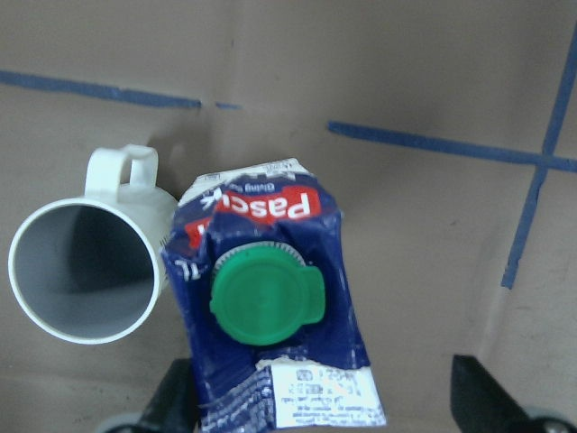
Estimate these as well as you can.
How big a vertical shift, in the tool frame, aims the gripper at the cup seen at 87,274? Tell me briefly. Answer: Should be 0.2 centimetres up.
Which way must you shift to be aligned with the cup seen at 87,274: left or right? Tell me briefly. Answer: Left, judging by the image.
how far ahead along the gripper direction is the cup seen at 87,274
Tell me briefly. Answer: Approx. 13.5 centimetres.
